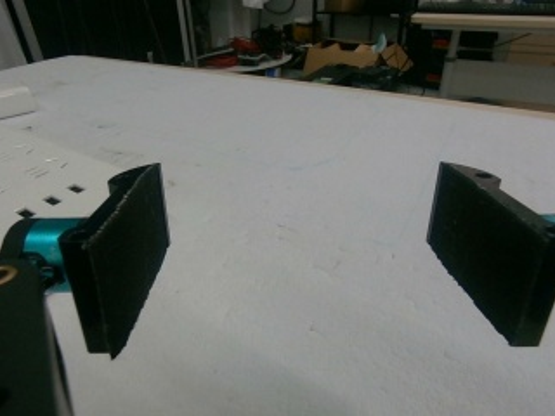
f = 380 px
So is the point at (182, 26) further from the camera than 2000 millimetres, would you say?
Yes
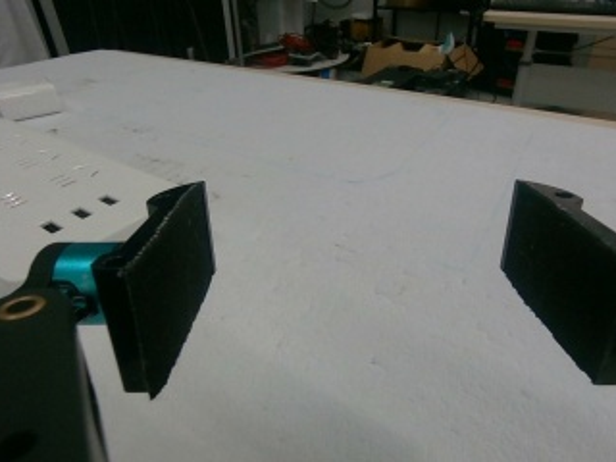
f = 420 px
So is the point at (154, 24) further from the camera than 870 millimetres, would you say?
Yes
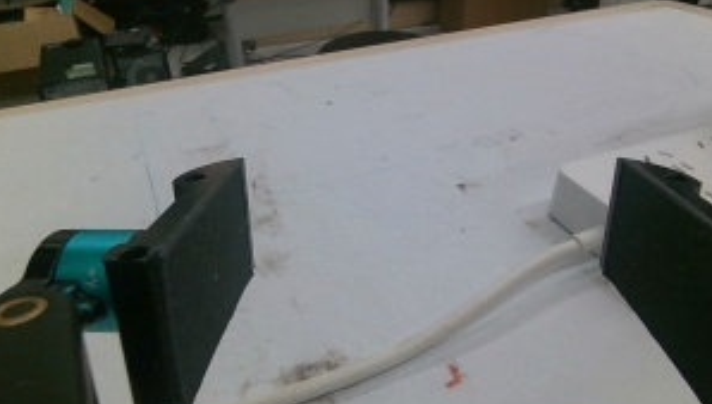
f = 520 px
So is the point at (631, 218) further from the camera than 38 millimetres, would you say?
Yes
